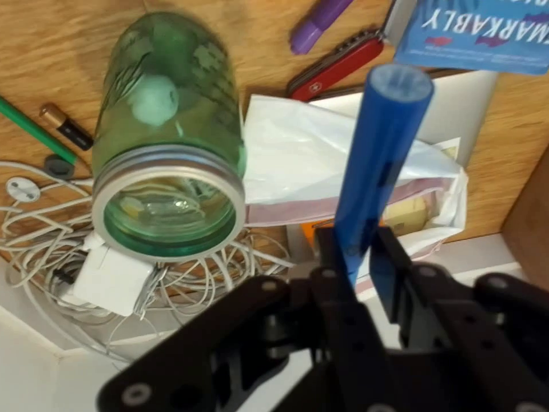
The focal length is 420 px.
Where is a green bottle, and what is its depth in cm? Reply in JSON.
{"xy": [169, 147], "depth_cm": 21.7}
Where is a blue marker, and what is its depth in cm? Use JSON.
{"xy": [398, 87], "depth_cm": 11.0}
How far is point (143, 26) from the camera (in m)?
0.298
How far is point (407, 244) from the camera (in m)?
0.496
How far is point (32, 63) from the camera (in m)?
0.327
